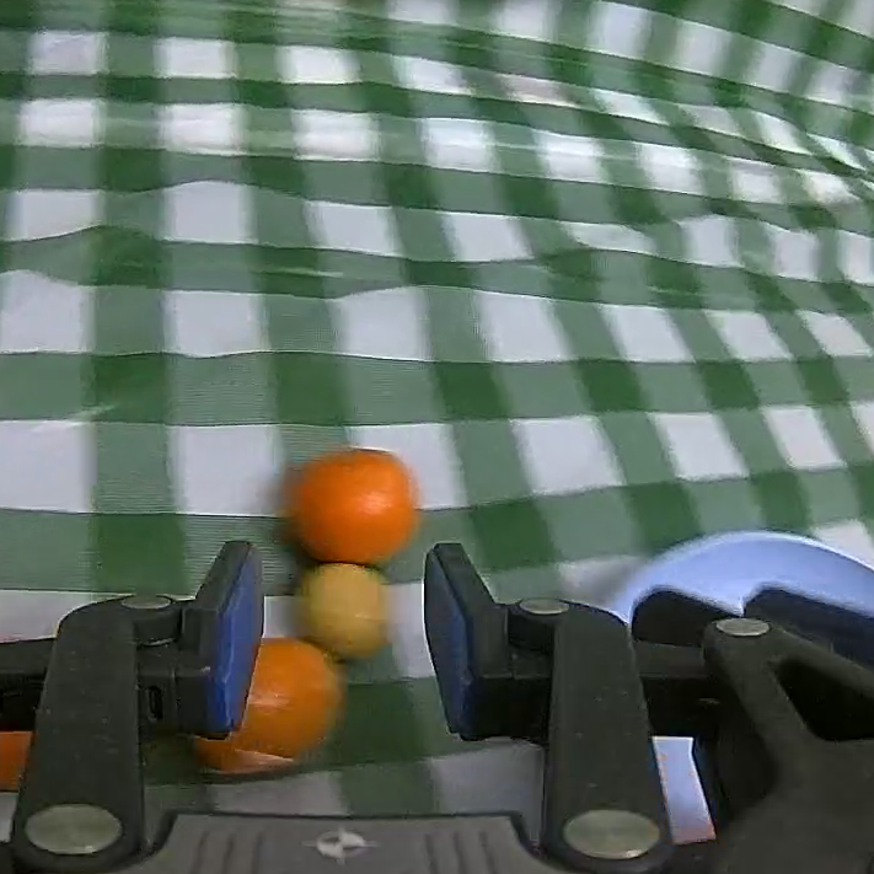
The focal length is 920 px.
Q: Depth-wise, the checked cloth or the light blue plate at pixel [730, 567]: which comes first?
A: light blue plate
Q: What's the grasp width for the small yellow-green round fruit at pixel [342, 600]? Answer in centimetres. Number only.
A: 2.4
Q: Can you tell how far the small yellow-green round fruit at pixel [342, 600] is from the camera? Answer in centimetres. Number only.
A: 25.3
